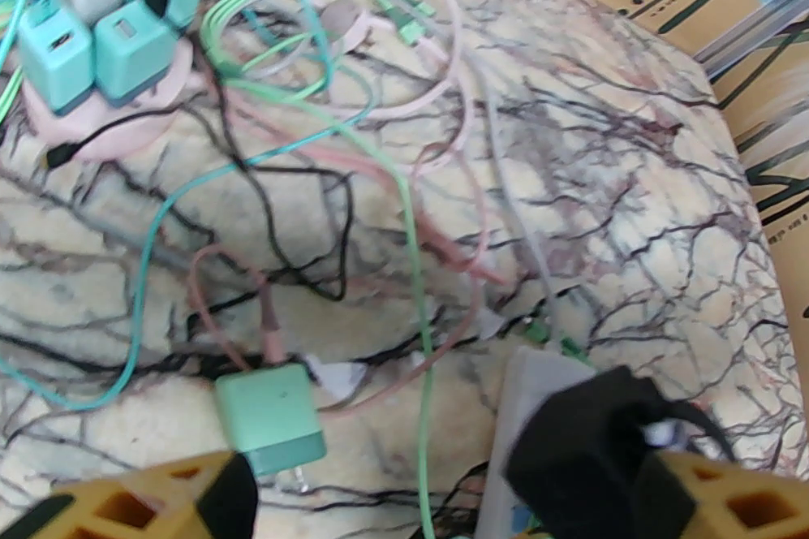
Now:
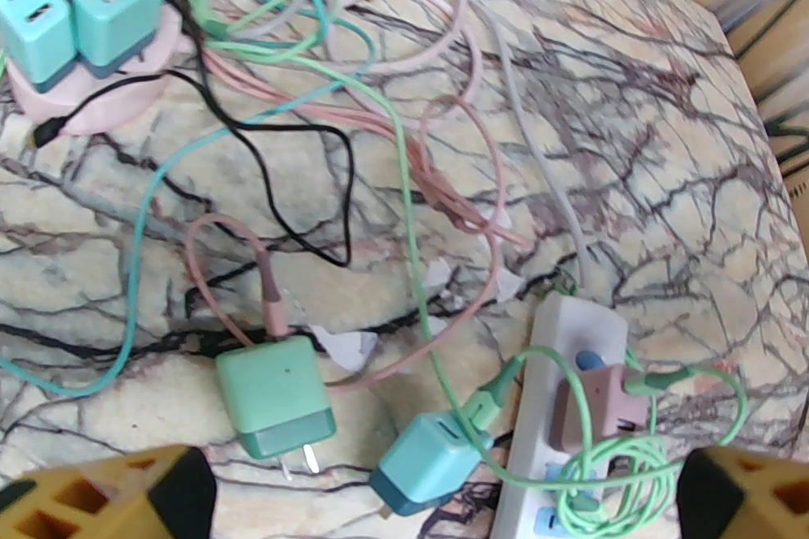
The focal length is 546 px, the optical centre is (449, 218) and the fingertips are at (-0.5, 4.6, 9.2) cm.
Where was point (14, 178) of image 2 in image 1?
[25, 197]
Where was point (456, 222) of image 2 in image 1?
[443, 262]
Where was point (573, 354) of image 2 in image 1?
[543, 391]
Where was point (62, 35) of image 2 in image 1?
[81, 64]
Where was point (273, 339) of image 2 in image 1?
[270, 365]
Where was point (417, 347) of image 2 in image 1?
[402, 379]
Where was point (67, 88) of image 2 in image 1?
[82, 115]
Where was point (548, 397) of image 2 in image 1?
[520, 431]
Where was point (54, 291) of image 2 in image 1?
[62, 307]
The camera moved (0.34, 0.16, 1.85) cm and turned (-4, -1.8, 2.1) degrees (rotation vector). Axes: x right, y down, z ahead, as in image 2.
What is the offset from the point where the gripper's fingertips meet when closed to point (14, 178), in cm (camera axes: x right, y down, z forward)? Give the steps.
Match in image 1: (25, 197)
Lens distortion: too large to triangulate
Depth by eye ~ 19.3 cm
Right of the camera ~ -20.9 cm
Down from the camera ~ -1.9 cm
Offset = (right, down, depth) - fingertips = (-20.9, -1.9, 19.3) - (-0.5, 4.6, 9.2) = (-20.4, -6.5, 10.1) cm
If I closed now, would that point be between the fingertips? no
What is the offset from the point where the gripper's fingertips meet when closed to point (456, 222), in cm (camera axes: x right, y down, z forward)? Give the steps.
Match in image 1: (443, 262)
Lens distortion: small
Without the rotation = (443, 262) rotated by (4, 1.8, -2.1) degrees = (461, 224)
Parallax in x = 461 - 456 = 5 px, too small to triangulate
Depth by eye ~ 30.9 cm
Right of the camera = (x - centre x) * depth / focal length = (456 - 449) * 30.9 / 546 = 0.4 cm
Down from the camera = (y - centre y) * depth / focal length = (222 - 218) * 30.9 / 546 = 0.2 cm
Offset = (right, down, depth) - fingertips = (0.4, 0.2, 30.9) - (-0.5, 4.6, 9.2) = (0.9, -4.4, 21.7) cm
If I closed now, would that point be between the fingertips? no
